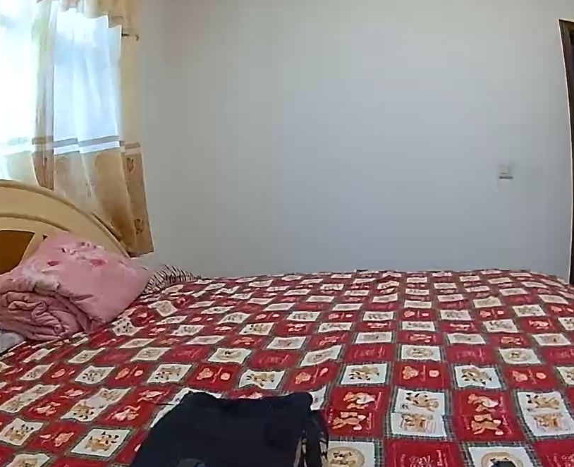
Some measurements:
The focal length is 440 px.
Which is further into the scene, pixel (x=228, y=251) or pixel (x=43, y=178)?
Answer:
pixel (x=228, y=251)
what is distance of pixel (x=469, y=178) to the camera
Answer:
220cm
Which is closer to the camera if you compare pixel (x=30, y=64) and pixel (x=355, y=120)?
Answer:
pixel (x=30, y=64)
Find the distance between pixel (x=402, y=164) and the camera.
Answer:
224cm
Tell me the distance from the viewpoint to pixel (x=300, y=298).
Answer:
123cm
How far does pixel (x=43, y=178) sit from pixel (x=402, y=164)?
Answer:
172cm
